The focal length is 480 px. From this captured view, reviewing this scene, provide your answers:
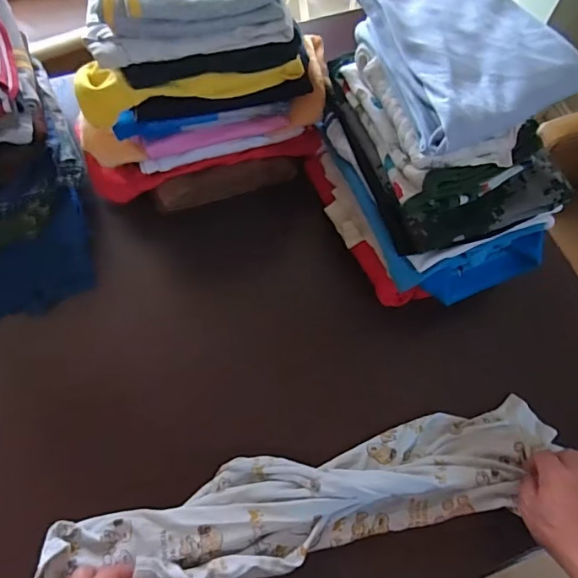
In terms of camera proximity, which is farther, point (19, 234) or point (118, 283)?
point (118, 283)

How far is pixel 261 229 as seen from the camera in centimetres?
94.7

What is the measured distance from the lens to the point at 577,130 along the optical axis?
1.170 metres

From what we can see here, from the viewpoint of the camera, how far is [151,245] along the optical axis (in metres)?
0.908

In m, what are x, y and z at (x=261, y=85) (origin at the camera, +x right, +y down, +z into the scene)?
(-0.035, -0.263, 0.626)

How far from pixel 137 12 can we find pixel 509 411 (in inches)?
25.90

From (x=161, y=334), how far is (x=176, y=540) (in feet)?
1.404

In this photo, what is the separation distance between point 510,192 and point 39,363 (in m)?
0.741

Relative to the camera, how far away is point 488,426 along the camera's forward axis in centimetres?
64.2

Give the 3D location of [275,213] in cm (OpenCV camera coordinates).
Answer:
(-2.6, -14.7, 93.7)

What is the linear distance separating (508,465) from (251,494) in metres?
0.327

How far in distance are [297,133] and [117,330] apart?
1.560 ft

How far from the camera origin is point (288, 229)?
0.943 m

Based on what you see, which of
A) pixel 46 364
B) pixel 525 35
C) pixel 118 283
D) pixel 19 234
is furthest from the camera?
pixel 118 283

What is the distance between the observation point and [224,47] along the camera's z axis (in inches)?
22.11

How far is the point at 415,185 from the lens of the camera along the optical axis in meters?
0.546

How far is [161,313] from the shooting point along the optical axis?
927 millimetres

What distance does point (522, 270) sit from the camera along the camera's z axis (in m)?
0.656

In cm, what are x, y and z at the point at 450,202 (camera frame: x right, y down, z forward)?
(18.7, -10.1, 56.1)

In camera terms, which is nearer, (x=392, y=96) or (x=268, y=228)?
(x=392, y=96)

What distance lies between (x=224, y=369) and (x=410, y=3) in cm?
68.9

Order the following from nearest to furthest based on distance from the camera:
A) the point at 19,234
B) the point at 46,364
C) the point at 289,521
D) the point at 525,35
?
the point at 525,35, the point at 289,521, the point at 19,234, the point at 46,364

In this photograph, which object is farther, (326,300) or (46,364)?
(326,300)
